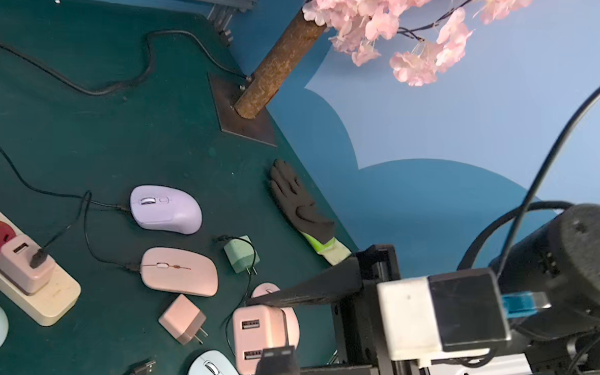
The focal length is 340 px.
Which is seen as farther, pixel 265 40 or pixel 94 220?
pixel 265 40

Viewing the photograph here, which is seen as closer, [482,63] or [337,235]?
[482,63]

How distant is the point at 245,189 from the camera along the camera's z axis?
617 mm

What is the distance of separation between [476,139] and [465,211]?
130 mm

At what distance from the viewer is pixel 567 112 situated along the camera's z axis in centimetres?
62.7

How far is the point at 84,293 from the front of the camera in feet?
1.141

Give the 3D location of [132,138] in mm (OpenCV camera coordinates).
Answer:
(-255, -67, 502)

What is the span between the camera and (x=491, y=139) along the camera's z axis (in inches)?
26.69

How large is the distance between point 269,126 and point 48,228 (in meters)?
0.491

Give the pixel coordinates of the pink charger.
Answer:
(259, 342)

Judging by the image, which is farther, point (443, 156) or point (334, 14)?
point (443, 156)

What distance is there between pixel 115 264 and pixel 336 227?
50.1cm

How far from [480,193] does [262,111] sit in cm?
46.0

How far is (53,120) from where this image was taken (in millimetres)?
429

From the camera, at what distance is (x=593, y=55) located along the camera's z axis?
0.602m

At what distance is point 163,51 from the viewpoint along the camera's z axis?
64.8 centimetres

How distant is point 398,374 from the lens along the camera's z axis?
21.5cm

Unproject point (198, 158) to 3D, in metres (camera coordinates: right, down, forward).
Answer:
(-0.175, -0.043, 0.576)
